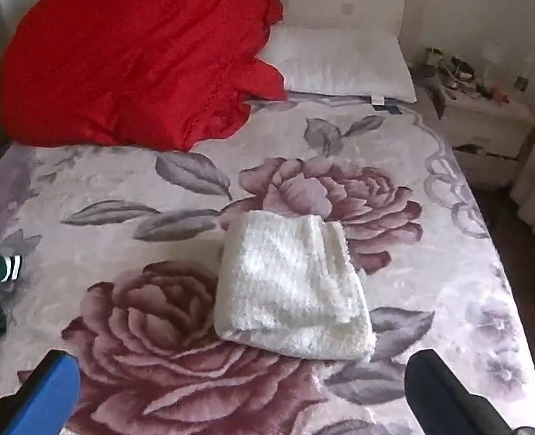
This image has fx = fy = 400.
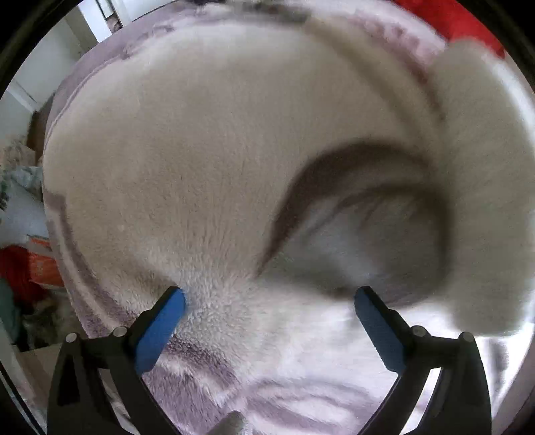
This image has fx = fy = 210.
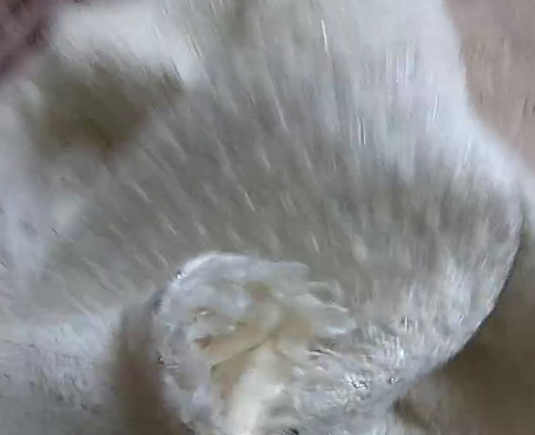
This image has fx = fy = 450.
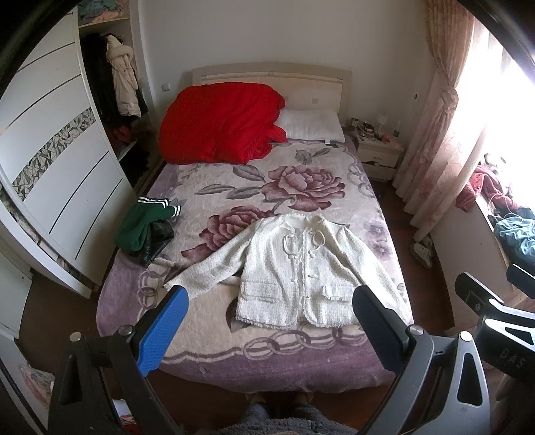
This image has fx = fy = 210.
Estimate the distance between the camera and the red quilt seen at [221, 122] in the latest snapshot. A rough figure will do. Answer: Somewhere near 1.3 m.
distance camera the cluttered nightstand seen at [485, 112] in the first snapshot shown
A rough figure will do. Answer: Around 1.9 m.
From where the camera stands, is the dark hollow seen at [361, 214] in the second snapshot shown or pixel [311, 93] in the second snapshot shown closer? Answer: Looks like the dark hollow seen at [361, 214] in the second snapshot shown.
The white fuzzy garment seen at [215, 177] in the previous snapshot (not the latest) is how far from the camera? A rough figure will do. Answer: It's roughly 0.1 m from the lens.
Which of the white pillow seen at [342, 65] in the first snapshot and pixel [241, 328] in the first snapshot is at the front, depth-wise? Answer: Pixel [241, 328] in the first snapshot.
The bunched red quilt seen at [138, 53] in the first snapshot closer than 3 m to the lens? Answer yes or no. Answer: yes
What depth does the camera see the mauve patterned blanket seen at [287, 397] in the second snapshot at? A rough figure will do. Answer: 0.1 m.
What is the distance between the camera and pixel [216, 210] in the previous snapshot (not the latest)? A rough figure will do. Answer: It's about 0.1 m away.
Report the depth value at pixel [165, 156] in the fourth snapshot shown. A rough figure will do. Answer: Somewhere near 1.3 m.
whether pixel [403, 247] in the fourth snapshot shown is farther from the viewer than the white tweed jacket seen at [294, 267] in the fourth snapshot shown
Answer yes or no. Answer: yes
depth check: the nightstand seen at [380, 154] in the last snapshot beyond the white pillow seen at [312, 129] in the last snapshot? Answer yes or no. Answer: yes
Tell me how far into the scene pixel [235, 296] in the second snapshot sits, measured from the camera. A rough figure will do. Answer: About 0.1 m.
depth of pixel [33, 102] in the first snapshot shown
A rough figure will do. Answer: Around 1.4 m.
